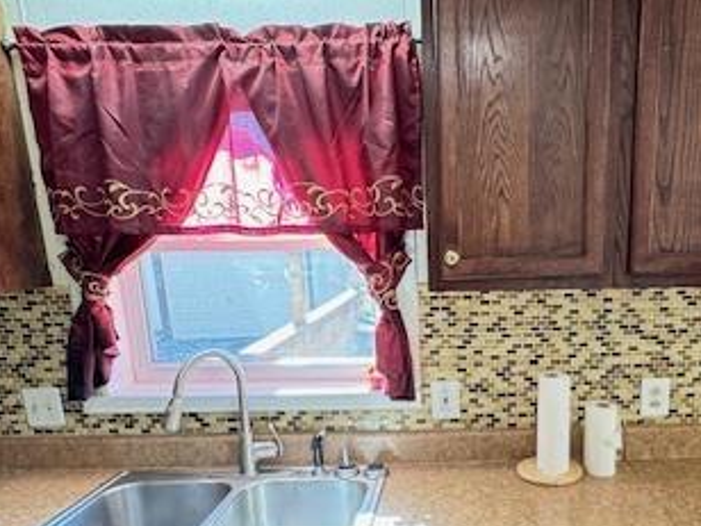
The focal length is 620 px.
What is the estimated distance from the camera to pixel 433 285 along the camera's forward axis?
59.2 inches

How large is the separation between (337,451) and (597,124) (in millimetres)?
1140

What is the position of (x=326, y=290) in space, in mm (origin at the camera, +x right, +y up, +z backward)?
(-57, -95, -1962)

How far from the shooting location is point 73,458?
1980 millimetres

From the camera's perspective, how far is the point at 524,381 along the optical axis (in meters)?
1.74

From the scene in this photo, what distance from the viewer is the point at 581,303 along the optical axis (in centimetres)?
169

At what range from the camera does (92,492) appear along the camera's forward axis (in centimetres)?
178

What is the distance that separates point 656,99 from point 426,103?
518 mm

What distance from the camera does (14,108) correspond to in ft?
6.37

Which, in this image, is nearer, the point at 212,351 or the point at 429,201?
the point at 429,201

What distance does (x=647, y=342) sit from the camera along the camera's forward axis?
5.48 feet

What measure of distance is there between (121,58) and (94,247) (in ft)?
1.63

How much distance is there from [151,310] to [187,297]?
12 cm

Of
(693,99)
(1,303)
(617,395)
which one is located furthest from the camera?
(1,303)

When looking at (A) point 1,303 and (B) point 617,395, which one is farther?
(A) point 1,303

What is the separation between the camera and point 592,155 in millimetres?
1407

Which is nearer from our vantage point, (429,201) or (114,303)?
(429,201)

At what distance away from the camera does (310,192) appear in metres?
1.76

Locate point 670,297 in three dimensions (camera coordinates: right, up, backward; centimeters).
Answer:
(91, -9, -165)

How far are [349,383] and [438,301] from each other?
0.39 meters

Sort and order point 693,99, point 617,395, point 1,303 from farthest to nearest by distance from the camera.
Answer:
point 1,303 → point 617,395 → point 693,99

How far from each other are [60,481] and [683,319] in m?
1.84

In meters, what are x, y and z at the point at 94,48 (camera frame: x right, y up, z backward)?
(-0.62, 0.52, -1.85)
